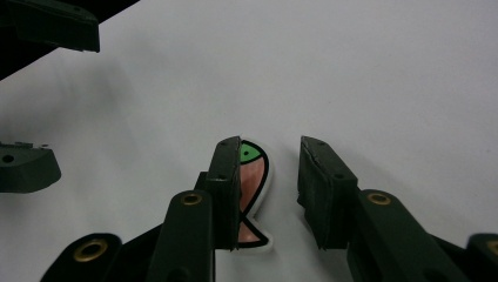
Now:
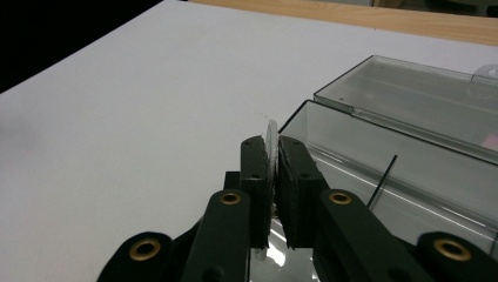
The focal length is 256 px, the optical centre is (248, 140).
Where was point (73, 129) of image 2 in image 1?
[310, 91]
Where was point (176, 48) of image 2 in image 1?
out of view
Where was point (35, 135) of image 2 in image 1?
[228, 87]
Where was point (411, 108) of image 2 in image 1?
out of view
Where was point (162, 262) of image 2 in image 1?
on the gripper
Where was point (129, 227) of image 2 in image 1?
out of view
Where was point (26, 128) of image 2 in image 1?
[204, 67]
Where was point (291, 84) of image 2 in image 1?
out of view
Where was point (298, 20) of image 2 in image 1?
out of view
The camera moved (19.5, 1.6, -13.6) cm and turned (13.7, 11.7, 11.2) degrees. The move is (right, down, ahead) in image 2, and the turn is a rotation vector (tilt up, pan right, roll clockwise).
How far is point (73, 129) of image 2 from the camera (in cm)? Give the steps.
In image 1: (310, 91)
Lens distortion: small
With the camera's turn undone = (310, 91) rotated by (-13.7, -11.7, -11.2) degrees = (252, 147)
Shift in x = 252 - 73 = 179 px
Pixels from centre = 252 - 248 = 4 px
Depth = (focal length * move right - pixels from centre * move ahead) / shift = (256 * 19.5 - 4 * (-13.6)) / 179 = (4992 - (-54.4)) / 179 = 5046.4 / 179 = 28.2 cm
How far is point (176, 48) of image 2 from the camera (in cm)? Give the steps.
In image 1: out of view, so can't triangulate
Depth: about 35.7 cm
